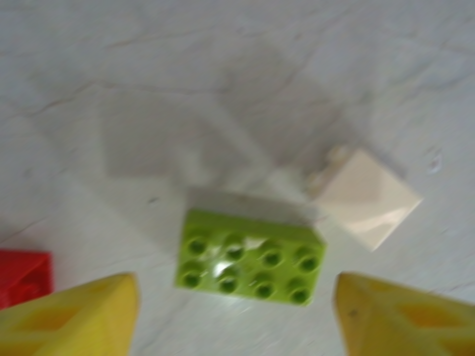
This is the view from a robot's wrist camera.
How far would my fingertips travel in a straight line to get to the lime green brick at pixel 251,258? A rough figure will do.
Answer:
0.04 m
